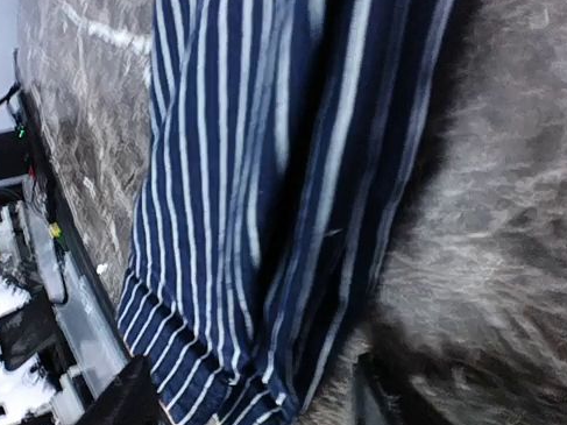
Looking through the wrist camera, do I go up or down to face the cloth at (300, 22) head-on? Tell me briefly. In the gripper's camera frame, the direction toward the cloth at (300, 22) is up.
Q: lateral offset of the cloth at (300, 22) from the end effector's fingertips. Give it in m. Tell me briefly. Measured sideways from the fingers, the position of the cloth at (300, 22) is 0.008 m right.
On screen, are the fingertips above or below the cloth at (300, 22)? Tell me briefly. In the 2D image, the fingertips are below the cloth at (300, 22).
